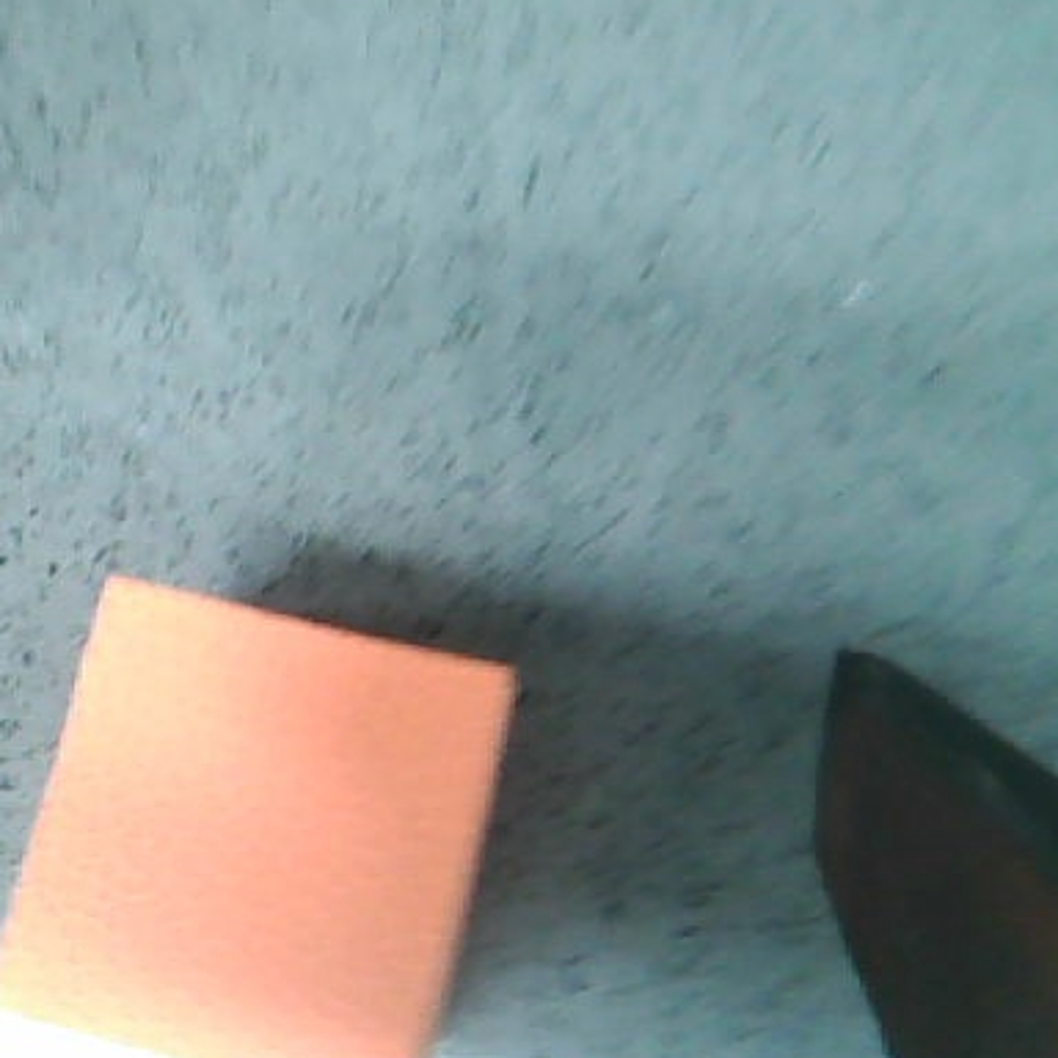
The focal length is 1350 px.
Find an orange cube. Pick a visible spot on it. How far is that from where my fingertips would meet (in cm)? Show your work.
Where the fingertips would meet: pixel (400, 772), depth ≈ 11.7 cm
Orange cube: pixel (243, 899), depth ≈ 18.0 cm
Ahead = object depth - fingertip depth = 18.0 - 11.7 = 6.3 cm
Right of the fingertips ≈ -1.9 cm
Down from the fingertips ≈ 3.4 cm
Straight-line distance = √(ahead² + right² + down²) = √(6.3² + (-1.9)² + 3.4²) = 7.4 cm
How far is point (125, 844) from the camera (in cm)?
18.3
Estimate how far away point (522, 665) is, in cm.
24.6
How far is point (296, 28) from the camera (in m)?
0.28
